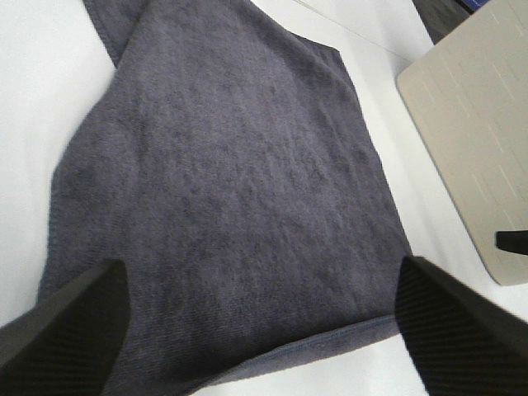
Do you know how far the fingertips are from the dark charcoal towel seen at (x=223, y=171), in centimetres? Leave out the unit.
17
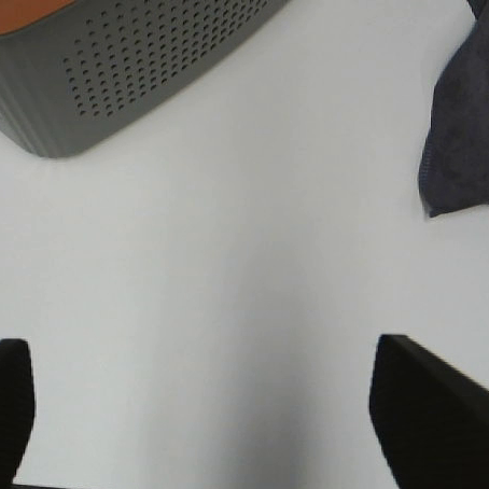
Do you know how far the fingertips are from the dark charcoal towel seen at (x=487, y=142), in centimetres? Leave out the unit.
42
